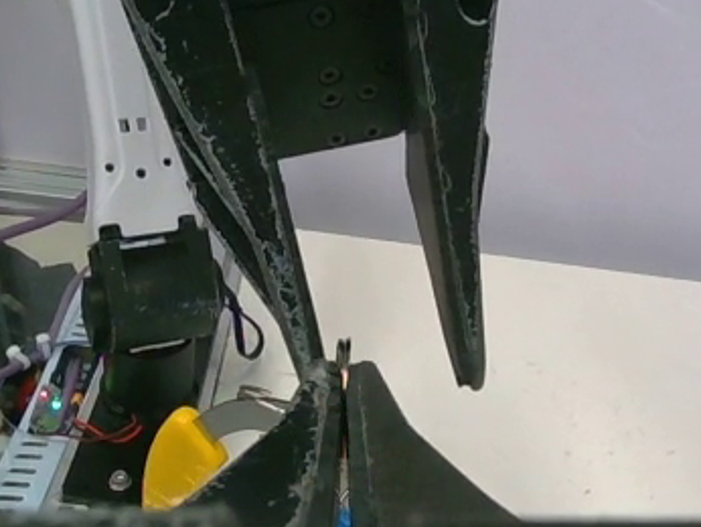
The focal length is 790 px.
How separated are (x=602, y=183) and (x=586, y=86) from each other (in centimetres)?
10.9

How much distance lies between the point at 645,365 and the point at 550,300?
106 mm

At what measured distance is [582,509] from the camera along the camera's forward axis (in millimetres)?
539

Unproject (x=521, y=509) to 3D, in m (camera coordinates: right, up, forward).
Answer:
(0.117, -0.168, 0.532)

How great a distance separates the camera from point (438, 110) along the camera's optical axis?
157 mm

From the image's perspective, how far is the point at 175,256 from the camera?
1.576ft

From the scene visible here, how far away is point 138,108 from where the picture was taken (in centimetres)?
47.2

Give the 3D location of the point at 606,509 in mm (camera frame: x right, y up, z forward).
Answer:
(178, -171, 542)

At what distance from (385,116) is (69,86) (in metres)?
0.63

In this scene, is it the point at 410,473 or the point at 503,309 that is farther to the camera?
the point at 503,309

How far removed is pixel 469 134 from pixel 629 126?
66.8cm

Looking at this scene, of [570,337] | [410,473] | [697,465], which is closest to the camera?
[410,473]

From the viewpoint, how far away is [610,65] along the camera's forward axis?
736 mm

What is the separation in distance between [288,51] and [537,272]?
0.62 metres

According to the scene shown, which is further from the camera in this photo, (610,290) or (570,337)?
(610,290)

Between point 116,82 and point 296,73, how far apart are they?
311 mm

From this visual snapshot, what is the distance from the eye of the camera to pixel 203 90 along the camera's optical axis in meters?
0.15

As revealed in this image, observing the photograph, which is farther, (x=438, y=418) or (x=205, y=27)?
(x=438, y=418)

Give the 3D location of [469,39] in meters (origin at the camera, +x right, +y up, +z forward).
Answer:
(0.023, 0.044, 0.154)

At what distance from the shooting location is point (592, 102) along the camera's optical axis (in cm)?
75.8

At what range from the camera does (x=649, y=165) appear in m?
0.79

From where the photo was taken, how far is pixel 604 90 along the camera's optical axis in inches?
29.50

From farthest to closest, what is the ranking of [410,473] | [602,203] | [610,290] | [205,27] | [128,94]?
[602,203], [610,290], [128,94], [205,27], [410,473]
